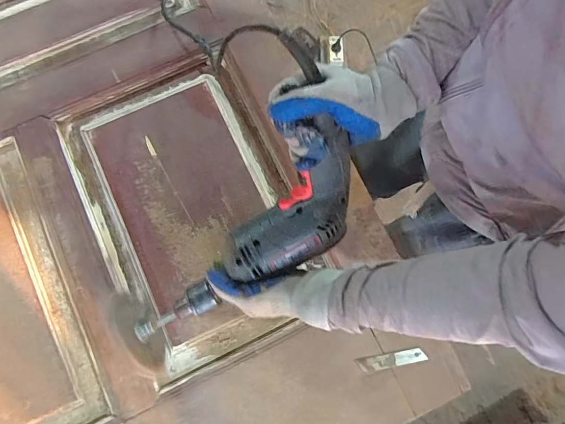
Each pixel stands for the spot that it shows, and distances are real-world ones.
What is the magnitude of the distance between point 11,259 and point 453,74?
1.959 ft

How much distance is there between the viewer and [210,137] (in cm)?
58.9

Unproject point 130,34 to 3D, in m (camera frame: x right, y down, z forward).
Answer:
(-0.250, -0.290, 0.614)

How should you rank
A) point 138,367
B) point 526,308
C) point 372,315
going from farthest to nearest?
1. point 138,367
2. point 372,315
3. point 526,308

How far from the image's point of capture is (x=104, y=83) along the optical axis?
58.8 centimetres

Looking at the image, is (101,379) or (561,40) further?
(101,379)

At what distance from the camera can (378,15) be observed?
134.2 centimetres

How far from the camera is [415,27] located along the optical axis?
1.164 ft

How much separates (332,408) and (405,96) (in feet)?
1.332

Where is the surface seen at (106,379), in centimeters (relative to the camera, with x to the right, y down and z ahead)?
(-23.6, 22.4, 49.9)

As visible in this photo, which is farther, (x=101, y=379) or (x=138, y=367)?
(x=101, y=379)

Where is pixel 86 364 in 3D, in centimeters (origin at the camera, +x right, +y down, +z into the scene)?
(-27.2, 21.1, 51.7)

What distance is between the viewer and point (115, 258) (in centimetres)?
54.1

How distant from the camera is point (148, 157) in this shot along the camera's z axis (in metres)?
0.574

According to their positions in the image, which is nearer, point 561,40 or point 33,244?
point 561,40

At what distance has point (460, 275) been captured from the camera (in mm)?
338

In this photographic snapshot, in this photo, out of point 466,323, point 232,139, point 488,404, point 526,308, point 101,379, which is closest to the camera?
point 526,308

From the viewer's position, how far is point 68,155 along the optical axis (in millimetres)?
565

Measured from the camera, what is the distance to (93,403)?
0.504m

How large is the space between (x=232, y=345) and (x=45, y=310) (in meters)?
0.267

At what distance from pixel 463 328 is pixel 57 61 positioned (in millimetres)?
670

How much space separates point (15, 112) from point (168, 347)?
0.422m

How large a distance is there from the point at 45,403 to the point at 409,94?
22.60 inches
